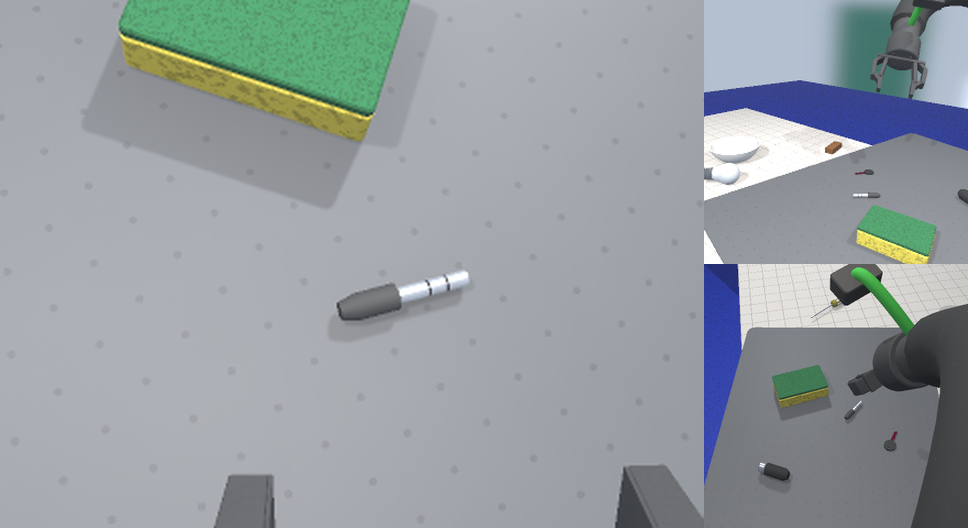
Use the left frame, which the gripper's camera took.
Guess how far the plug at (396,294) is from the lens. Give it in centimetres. 36
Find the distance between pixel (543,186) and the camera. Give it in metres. 0.39
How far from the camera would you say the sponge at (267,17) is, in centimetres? 36
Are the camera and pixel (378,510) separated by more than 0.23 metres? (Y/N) Y
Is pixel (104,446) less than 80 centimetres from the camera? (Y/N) Y
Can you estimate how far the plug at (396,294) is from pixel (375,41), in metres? 0.10
